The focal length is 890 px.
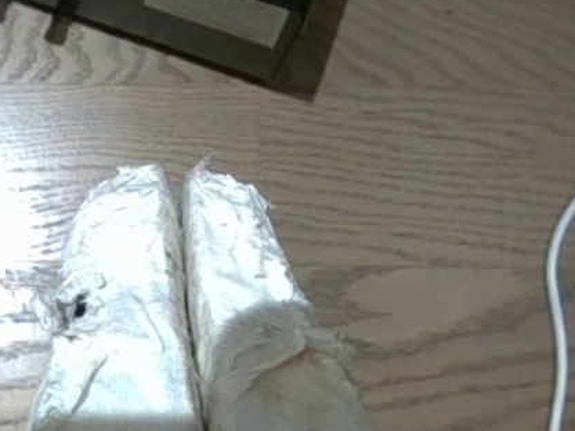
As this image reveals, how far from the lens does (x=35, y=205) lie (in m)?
0.622

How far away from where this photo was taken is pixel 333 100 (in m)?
0.673

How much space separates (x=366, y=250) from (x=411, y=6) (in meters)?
0.185

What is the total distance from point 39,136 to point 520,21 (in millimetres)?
362

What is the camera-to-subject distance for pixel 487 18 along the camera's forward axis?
2.302 ft

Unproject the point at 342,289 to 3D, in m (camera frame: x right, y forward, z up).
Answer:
(0.034, 0.650, -0.052)

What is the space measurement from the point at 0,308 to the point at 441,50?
0.371 meters

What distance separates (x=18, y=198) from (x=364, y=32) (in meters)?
0.281

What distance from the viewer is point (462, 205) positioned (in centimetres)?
67.5

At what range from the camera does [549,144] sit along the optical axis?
0.693m

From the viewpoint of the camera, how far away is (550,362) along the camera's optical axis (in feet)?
2.188

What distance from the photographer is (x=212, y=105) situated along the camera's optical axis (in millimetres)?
656

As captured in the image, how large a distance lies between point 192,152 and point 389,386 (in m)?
0.214

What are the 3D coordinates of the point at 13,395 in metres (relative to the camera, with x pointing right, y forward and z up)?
(-0.193, 0.600, -0.127)

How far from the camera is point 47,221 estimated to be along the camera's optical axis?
621mm

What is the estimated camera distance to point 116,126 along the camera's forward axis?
2.105 ft

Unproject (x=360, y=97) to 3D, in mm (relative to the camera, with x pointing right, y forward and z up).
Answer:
(48, 676, 86)

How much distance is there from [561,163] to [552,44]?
88 millimetres
